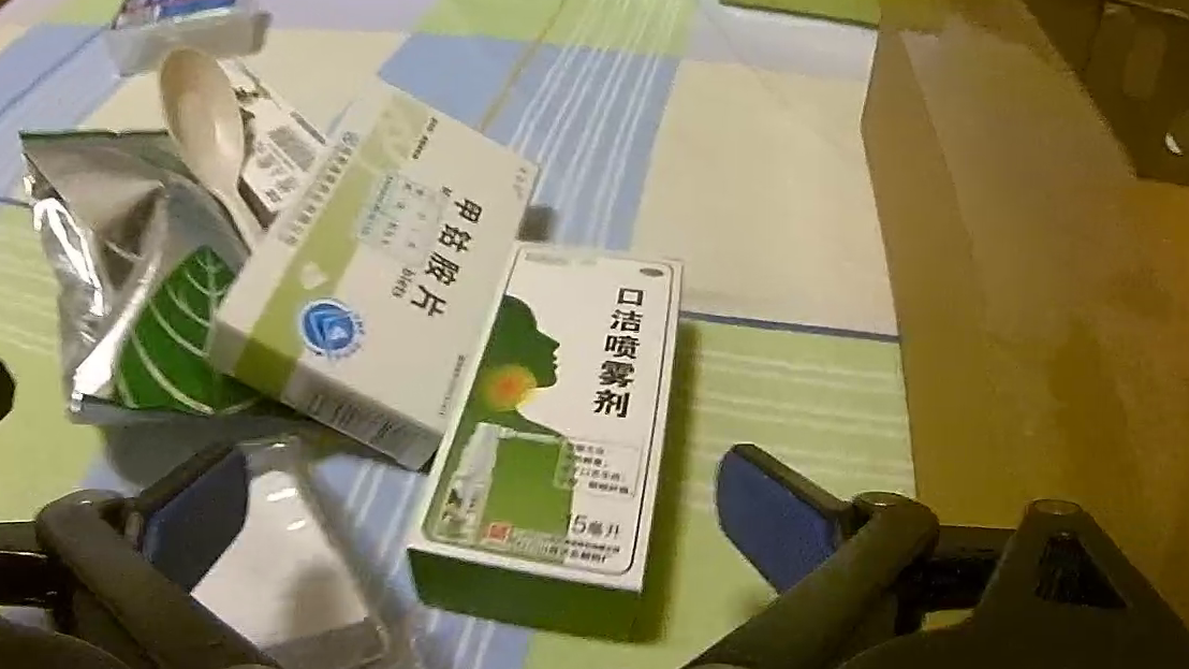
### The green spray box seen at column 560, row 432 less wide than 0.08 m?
Yes.

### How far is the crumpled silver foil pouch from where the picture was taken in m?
0.262 m.

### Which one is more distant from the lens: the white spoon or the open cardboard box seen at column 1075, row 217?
The white spoon.

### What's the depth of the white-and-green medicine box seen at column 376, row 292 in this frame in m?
0.235 m.

